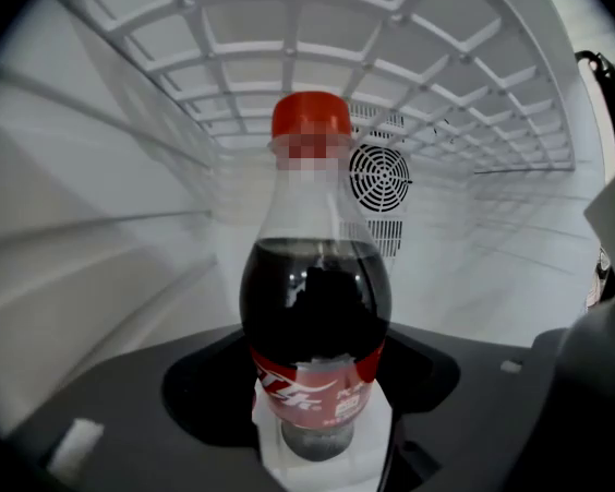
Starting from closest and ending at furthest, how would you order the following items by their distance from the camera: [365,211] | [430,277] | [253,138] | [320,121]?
1. [320,121]
2. [253,138]
3. [365,211]
4. [430,277]

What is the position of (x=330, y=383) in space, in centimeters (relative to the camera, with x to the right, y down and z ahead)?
(1.3, 8.3, 8.2)

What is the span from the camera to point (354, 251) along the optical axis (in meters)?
0.082

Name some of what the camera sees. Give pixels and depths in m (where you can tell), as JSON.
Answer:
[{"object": "red cap", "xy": [310, 114], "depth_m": 0.072}, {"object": "drink bottle", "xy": [313, 301], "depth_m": 0.077}, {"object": "fan grille", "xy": [378, 178], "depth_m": 0.159}, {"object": "wire shelf", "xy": [399, 61]}]

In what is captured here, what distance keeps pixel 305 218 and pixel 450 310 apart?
1.055ft

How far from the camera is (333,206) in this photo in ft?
0.276

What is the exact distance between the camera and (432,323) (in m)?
0.232

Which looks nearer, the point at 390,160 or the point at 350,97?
the point at 350,97

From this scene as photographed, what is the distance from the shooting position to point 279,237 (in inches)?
3.35

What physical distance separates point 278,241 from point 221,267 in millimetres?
108

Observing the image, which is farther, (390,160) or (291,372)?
(390,160)

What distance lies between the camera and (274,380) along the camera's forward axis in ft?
0.284

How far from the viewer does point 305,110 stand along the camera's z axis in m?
0.073

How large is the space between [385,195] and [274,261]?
0.147 meters

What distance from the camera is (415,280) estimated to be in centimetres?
20.6

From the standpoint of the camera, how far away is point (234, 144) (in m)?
0.135

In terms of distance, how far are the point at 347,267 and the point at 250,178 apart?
0.122m

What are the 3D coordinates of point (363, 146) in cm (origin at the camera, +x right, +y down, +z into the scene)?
(5.7, -10.2, 14.8)
